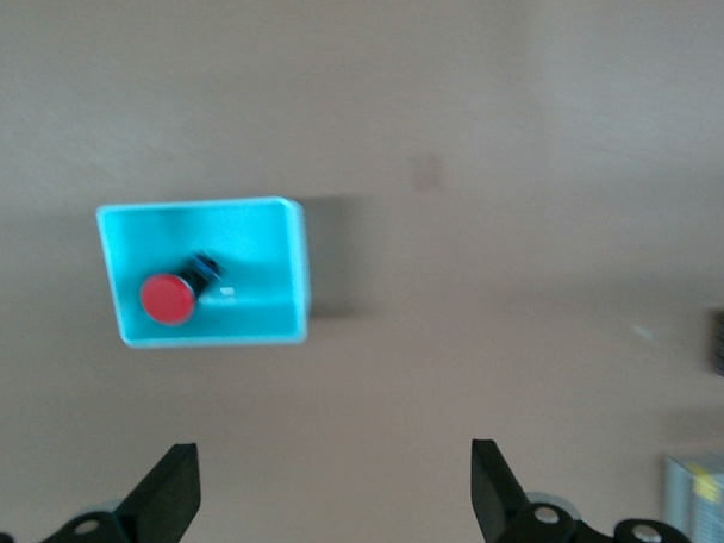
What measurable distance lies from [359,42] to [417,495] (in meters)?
0.42

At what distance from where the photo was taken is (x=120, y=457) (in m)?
0.47

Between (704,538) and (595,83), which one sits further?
(704,538)

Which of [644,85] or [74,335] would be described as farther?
[74,335]

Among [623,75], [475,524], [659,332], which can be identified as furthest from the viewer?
[475,524]

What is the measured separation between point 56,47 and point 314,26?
210 millimetres

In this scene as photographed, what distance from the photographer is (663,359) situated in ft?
1.36

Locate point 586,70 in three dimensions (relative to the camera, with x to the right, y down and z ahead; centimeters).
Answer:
(17.7, -15.8, 36.1)

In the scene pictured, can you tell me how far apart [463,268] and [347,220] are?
110 millimetres

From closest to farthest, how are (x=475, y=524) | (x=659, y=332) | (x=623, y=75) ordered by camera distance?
(x=623, y=75), (x=659, y=332), (x=475, y=524)

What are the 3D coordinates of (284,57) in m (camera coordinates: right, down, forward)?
(-0.062, -0.170, 0.369)

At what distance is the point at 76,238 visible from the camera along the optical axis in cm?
41.2

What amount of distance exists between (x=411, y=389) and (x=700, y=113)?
0.33 meters

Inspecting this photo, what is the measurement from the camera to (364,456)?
0.45 meters

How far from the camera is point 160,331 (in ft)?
1.22

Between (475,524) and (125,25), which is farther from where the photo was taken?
(475,524)

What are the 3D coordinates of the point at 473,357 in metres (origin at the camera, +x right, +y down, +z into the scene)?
(0.103, 0.080, 0.423)

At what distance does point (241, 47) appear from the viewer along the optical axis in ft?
1.21

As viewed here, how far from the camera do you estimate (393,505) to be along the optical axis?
46.5 centimetres

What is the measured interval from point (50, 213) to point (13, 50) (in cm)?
13.2

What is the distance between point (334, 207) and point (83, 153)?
8.58 inches

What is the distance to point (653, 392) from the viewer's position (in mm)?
424

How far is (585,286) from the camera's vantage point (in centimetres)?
40.3
